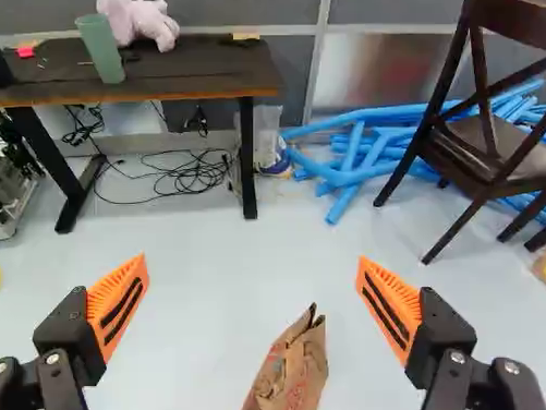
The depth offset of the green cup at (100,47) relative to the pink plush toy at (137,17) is -9.5 inches.
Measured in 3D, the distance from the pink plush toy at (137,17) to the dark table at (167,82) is 14.7 inches.
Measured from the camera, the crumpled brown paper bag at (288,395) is 23.2 inches away.
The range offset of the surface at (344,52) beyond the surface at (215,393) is 24.7 inches.
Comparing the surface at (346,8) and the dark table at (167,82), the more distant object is the surface at (346,8).
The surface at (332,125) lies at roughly 62.4 inches from the camera.
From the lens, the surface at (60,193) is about 51.2 inches away.
